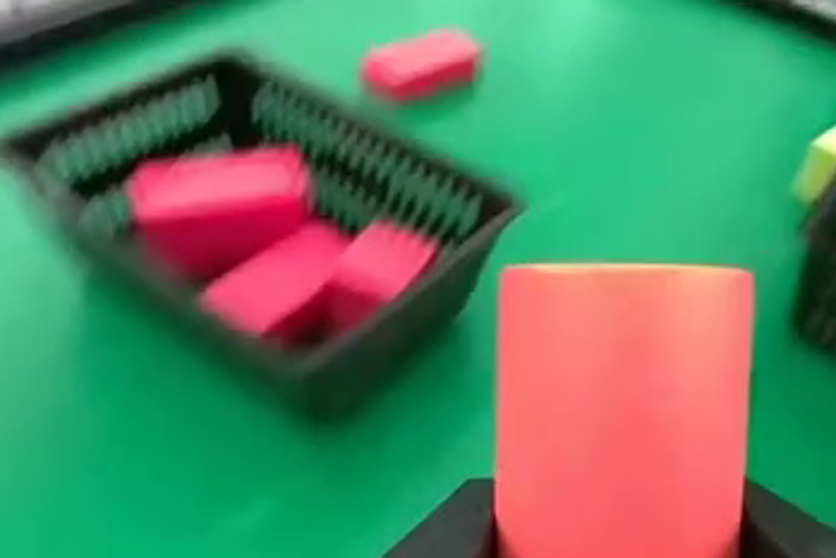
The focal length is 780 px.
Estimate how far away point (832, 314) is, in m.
0.320
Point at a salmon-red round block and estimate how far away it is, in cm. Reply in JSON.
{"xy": [621, 334], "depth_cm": 7.7}
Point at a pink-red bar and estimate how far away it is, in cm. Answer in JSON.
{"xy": [429, 63], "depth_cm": 42.6}
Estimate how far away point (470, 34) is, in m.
0.484
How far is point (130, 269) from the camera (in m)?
0.267
